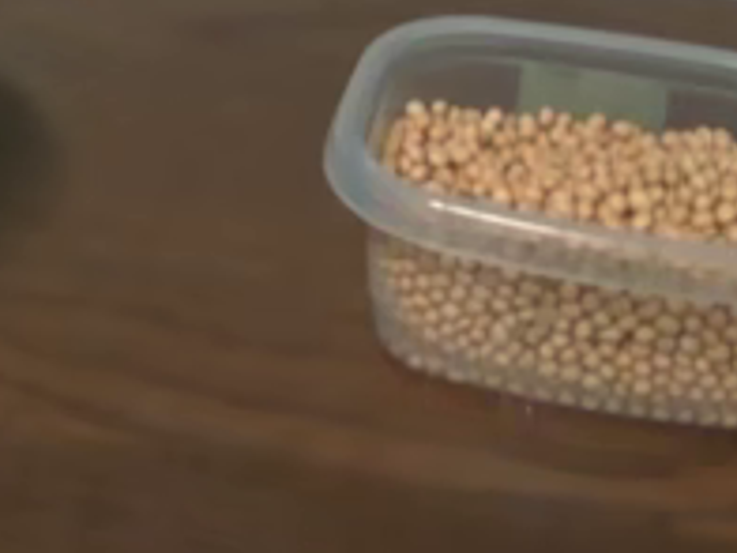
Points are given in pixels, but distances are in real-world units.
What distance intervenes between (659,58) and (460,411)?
12.9cm

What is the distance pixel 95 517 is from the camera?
317mm

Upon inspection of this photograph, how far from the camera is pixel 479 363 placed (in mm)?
352

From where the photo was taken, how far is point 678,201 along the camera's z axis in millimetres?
349

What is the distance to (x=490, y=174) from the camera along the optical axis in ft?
1.20

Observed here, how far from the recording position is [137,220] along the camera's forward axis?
0.42m

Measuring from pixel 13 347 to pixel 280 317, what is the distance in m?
0.08

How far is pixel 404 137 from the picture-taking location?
0.37 metres

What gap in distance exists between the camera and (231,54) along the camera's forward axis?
0.51m

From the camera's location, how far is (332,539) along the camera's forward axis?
31.8 cm

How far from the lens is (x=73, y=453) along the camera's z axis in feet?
1.09

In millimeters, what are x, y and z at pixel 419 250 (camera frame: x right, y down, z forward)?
(13, -8, 326)

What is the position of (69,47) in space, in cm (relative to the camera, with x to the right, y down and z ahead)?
(-12.7, -9.8, 51.0)

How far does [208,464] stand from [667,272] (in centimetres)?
13.0

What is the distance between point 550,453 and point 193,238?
140 mm

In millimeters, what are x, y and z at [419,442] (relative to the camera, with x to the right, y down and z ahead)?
(14, 45, 347)
